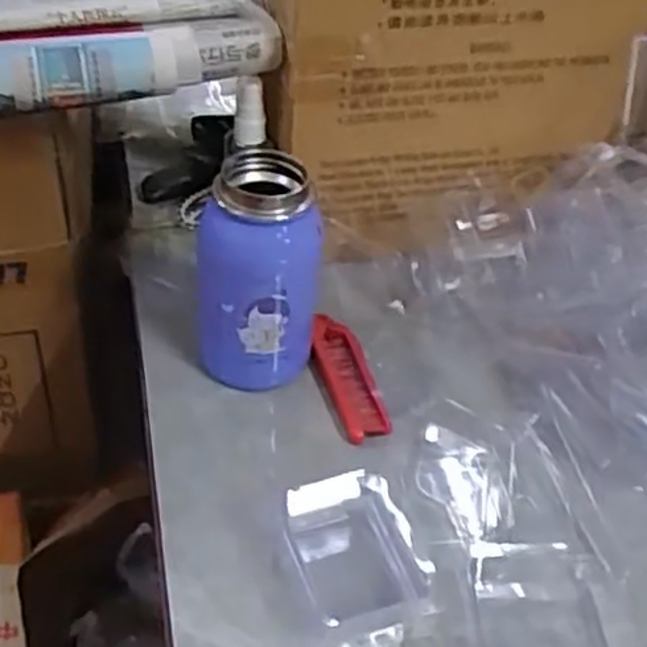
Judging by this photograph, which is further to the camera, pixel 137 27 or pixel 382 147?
pixel 382 147

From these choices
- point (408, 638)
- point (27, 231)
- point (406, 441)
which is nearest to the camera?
point (408, 638)

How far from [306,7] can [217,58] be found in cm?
6.7

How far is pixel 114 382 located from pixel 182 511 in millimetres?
608

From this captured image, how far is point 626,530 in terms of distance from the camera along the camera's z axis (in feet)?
1.626

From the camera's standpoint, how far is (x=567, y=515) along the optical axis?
0.495m

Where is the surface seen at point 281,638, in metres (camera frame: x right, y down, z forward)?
(-0.021, 0.158, 0.425)

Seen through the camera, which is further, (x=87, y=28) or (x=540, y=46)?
(x=540, y=46)

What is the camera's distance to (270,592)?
0.444 meters

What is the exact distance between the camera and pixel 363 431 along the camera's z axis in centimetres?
53.8

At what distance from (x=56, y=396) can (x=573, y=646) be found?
530mm

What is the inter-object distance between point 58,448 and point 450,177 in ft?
1.500

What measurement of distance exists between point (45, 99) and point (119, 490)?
1.307 ft

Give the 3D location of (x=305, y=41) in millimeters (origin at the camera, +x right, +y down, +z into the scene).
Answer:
(-12, -184, 569)

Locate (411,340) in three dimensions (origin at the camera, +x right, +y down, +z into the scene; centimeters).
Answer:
(6.1, 1.2, 60.1)

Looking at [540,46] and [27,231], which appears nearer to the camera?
[540,46]

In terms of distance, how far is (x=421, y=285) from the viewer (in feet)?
2.202

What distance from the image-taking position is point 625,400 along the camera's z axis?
52.7 centimetres

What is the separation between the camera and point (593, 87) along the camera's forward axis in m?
0.633

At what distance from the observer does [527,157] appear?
0.667 metres

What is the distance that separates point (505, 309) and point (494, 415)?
0.082 meters

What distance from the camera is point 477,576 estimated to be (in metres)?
0.462

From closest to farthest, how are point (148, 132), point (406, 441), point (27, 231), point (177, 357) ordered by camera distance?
point (406, 441)
point (177, 357)
point (27, 231)
point (148, 132)
